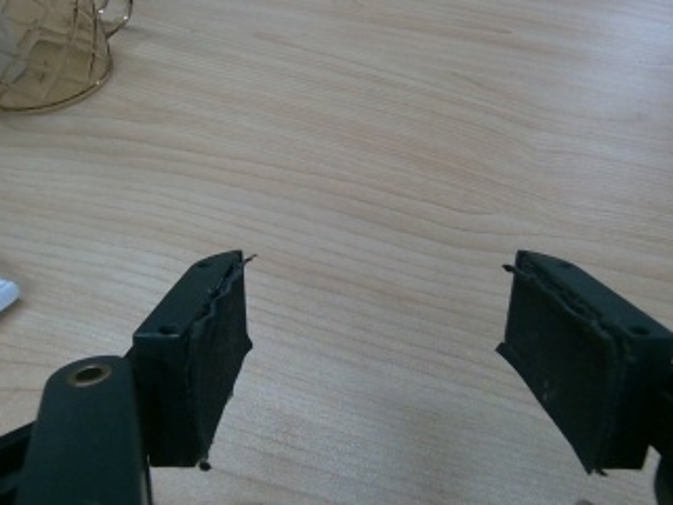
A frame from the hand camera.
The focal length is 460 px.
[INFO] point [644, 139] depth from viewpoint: 22 centimetres.
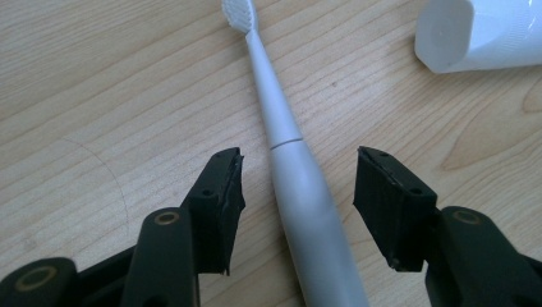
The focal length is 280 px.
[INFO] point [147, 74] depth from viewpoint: 14 centimetres.
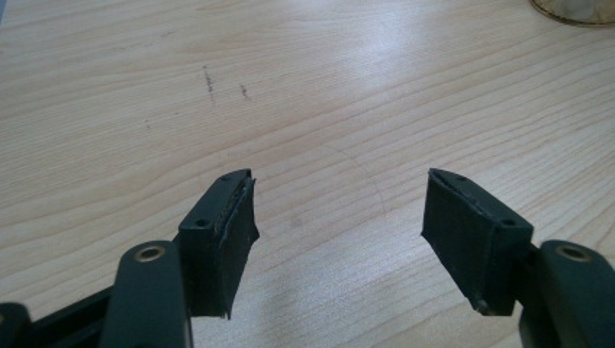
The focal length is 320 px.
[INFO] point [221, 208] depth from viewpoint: 8 centimetres.
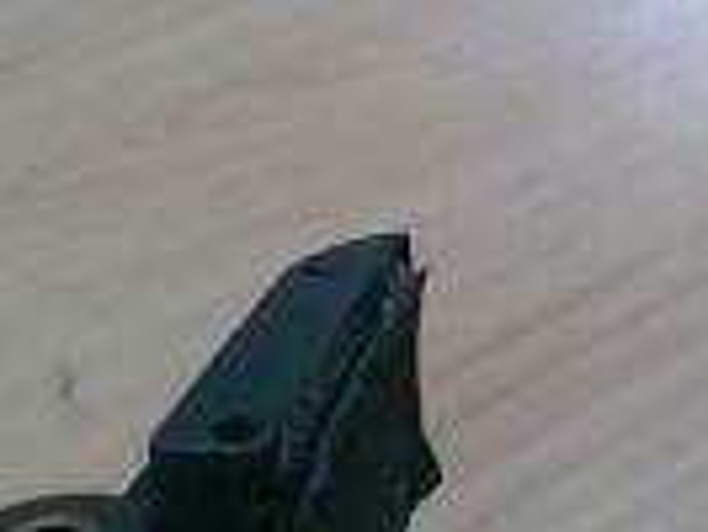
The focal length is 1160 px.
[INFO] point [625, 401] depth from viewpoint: 20 centimetres.
